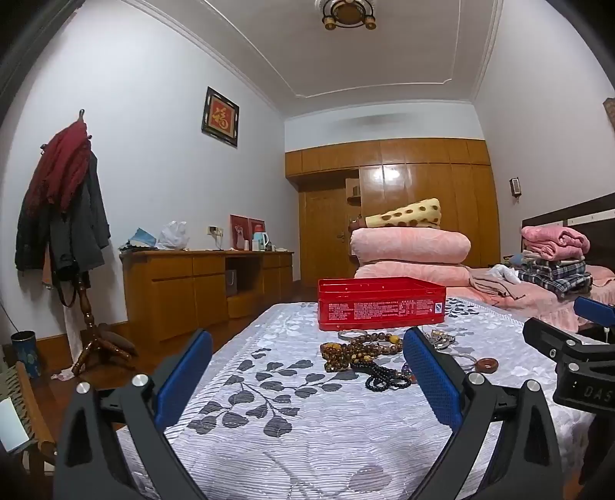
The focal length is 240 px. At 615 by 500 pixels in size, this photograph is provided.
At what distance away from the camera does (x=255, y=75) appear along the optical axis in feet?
8.635

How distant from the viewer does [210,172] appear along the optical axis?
2330 mm

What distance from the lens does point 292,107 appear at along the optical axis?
3.626m

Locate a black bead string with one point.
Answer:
[384,379]

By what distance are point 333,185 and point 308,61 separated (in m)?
2.312

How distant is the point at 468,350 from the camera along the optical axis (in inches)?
9.84

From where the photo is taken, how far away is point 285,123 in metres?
3.987

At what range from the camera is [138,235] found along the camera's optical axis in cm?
145.3

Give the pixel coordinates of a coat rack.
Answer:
(73, 231)

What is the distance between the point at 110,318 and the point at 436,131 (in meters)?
4.807

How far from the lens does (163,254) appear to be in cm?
136.4

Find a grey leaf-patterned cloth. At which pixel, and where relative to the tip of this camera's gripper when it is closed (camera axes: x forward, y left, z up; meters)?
[300, 423], offset (0.020, 0.005, -0.089)

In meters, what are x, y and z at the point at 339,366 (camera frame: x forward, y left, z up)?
(0.246, -0.036, -0.118)

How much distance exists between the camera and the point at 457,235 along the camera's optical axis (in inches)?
40.90

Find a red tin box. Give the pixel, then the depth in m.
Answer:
(381,304), 0.387 m

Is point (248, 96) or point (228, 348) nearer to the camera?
point (228, 348)

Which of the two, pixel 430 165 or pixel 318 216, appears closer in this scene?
pixel 430 165

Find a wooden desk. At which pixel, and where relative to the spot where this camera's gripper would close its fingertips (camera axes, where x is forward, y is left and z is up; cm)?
(208,285), offset (161.6, 78.8, -14.9)

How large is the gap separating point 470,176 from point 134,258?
4283 millimetres

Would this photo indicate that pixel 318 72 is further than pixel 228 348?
Yes

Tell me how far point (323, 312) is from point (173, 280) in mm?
1415

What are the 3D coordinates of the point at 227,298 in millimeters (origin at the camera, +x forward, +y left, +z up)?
(1970, 701, -321)
